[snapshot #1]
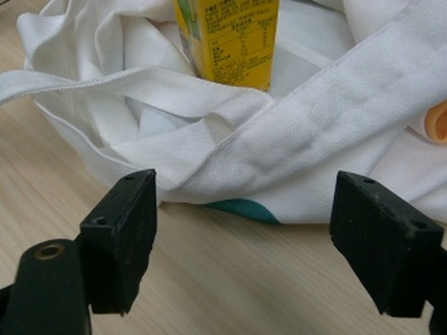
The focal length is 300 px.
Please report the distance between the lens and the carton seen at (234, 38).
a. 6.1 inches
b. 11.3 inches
a
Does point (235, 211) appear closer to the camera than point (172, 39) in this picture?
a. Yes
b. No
a
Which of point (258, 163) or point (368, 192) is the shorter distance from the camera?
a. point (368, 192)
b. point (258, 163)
a
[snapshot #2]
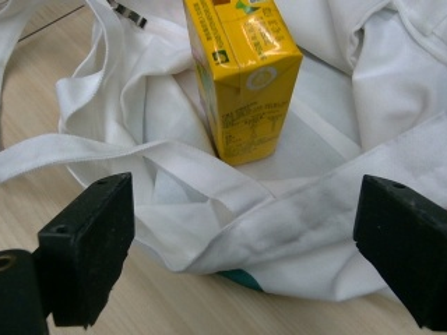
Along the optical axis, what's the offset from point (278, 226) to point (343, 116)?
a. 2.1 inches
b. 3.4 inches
b
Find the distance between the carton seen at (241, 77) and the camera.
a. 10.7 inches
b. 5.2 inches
b
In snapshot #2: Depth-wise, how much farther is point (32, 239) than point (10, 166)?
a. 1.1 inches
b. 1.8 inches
a
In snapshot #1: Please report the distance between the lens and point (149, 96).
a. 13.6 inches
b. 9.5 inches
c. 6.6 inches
c
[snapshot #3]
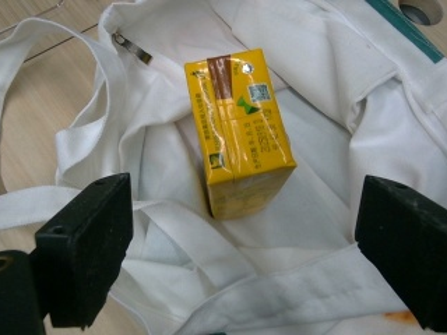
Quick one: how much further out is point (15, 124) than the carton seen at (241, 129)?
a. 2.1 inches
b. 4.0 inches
b
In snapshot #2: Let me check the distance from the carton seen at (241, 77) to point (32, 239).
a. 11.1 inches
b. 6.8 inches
b
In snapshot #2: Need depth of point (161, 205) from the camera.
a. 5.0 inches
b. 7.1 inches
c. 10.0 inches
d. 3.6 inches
b
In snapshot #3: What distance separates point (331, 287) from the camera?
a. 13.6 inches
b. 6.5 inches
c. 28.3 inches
b
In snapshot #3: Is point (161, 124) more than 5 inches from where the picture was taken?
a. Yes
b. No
a
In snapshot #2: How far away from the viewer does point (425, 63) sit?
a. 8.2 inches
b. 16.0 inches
a
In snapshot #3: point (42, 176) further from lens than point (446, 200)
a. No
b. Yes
b
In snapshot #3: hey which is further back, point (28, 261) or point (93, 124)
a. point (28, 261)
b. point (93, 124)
b
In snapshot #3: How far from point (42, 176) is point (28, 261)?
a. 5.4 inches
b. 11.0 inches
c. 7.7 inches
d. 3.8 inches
c
